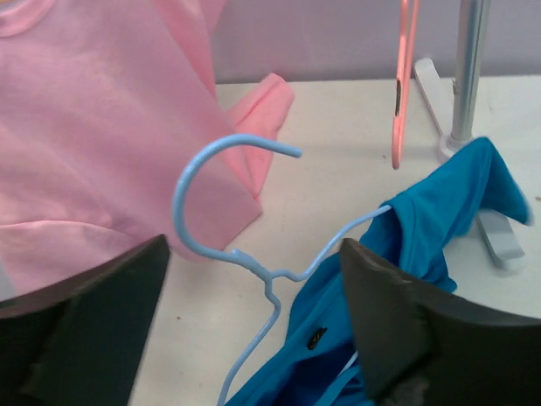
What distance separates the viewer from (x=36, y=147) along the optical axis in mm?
251

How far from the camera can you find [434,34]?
53.8 centimetres

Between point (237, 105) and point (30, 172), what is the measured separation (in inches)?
19.91

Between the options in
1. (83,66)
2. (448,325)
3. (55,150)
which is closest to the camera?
(448,325)

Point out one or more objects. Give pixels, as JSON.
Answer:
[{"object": "t-shirt", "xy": [442, 220]}]

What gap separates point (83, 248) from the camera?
27.6cm

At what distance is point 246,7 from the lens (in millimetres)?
595

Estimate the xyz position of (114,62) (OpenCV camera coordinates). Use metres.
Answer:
(-0.148, -0.133, 0.323)

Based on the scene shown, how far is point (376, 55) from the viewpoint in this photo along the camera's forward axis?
60.1 cm

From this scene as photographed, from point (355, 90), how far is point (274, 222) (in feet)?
0.953

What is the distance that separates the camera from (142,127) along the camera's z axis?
1.143ft

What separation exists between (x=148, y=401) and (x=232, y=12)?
0.647m

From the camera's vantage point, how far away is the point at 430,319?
0.074 metres

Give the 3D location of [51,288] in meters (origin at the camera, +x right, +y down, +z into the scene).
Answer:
(-0.055, 0.021, 0.085)

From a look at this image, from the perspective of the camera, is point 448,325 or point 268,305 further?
point 268,305

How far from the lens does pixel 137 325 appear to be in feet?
0.381

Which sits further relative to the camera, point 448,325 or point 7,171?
point 7,171

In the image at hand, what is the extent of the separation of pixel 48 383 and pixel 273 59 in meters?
0.690
